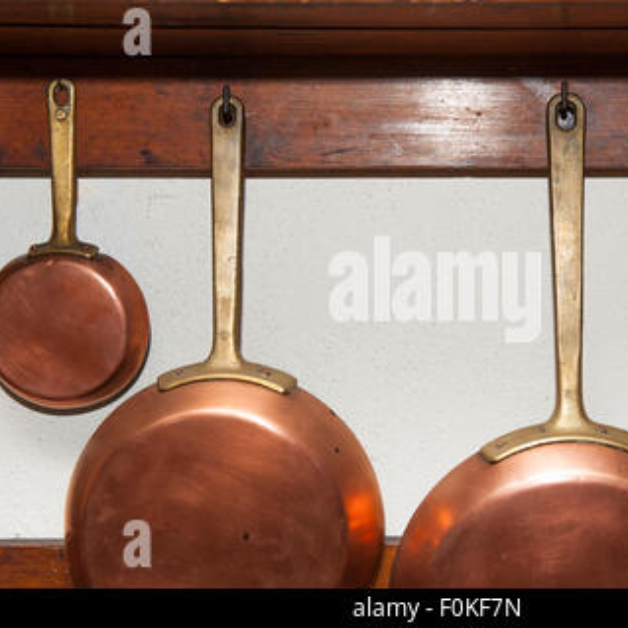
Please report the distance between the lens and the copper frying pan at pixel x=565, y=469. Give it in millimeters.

863

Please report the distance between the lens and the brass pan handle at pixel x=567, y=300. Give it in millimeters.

877

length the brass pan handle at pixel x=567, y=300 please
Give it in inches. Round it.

8

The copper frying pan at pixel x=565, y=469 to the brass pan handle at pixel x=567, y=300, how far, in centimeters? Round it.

10

